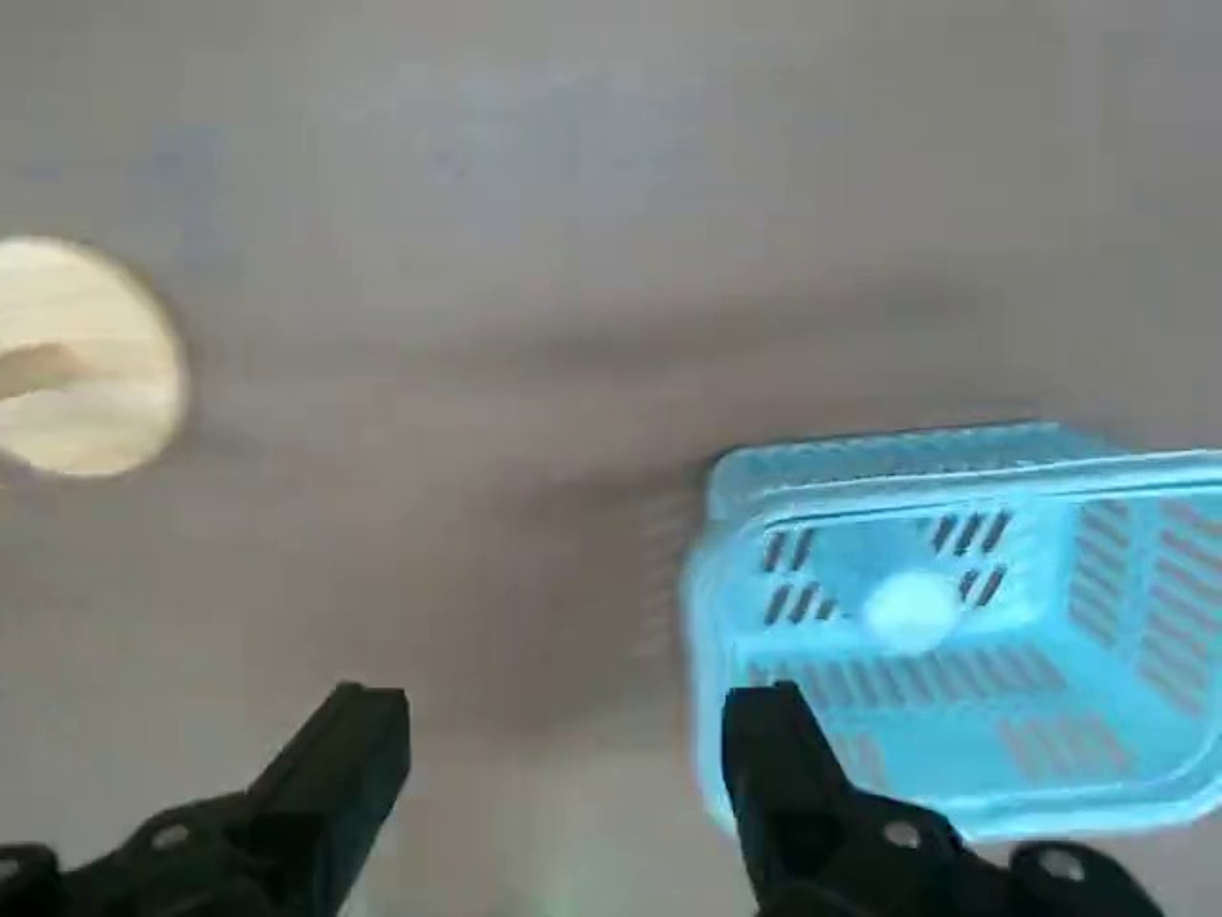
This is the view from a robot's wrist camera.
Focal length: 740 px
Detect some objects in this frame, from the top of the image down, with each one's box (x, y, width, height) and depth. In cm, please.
round wooden lid: [0, 237, 187, 239]; 45.1 cm
blue plastic basket: [684, 424, 538, 417]; 51.5 cm
white ball: [863, 569, 99, 86]; 41.7 cm

